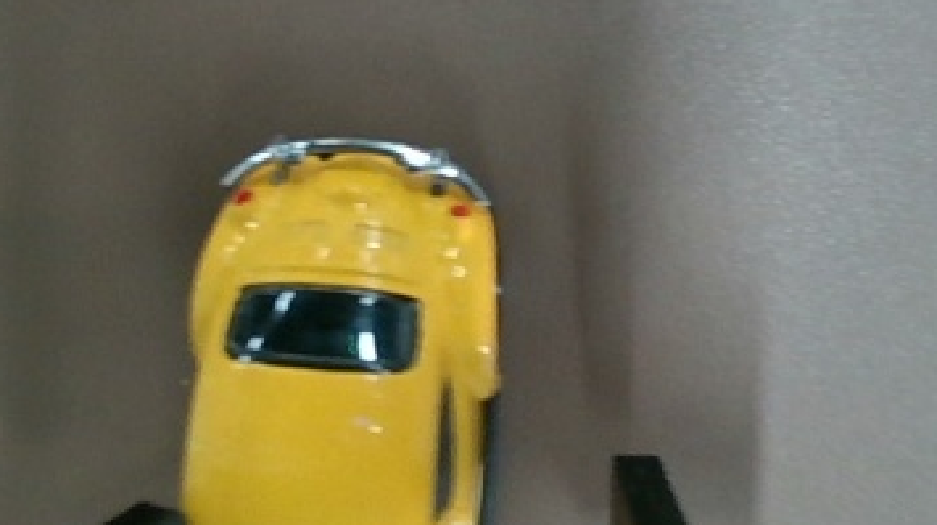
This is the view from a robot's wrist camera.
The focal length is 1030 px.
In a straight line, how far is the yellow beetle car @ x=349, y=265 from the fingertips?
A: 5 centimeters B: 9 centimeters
A
